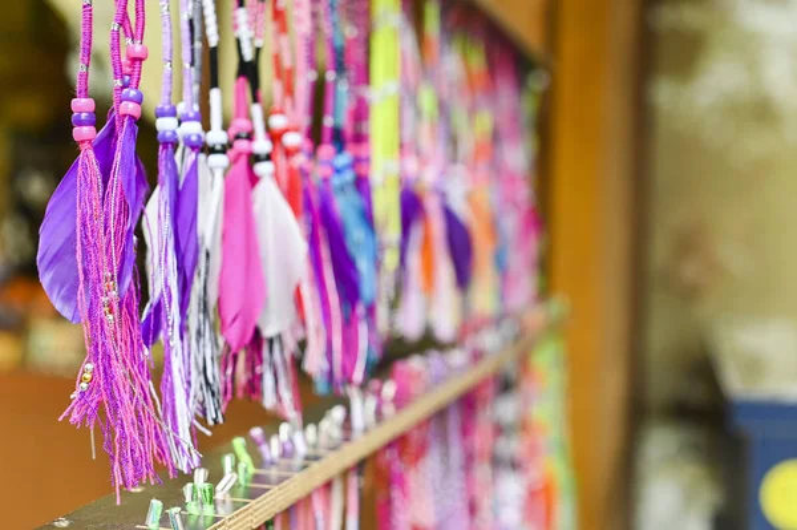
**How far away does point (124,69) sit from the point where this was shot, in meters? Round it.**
0.53 m

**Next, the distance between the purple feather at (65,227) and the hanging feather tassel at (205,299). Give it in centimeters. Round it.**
8 cm

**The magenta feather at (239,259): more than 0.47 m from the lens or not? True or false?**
true

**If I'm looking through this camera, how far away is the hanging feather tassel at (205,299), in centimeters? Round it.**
58 cm

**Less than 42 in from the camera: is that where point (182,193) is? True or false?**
true

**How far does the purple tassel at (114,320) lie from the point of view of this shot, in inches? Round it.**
20 in

